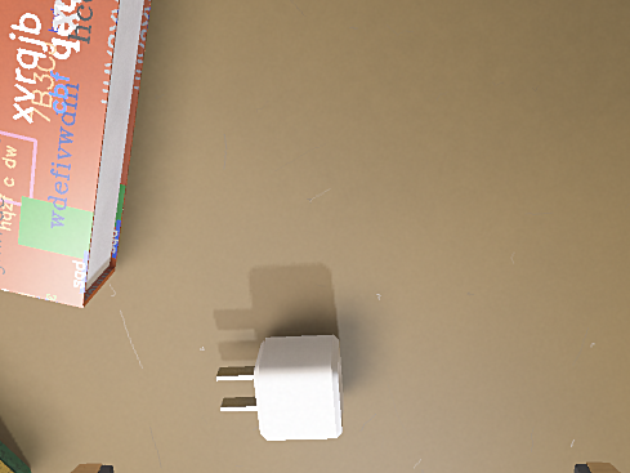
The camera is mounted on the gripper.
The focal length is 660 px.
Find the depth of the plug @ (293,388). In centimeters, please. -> roughly 22.2 cm
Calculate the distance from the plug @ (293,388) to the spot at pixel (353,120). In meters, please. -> roughly 0.091 m
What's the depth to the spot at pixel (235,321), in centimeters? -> roughly 24.5 cm
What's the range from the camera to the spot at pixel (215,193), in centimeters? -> roughly 22.9 cm
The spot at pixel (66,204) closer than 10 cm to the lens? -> no
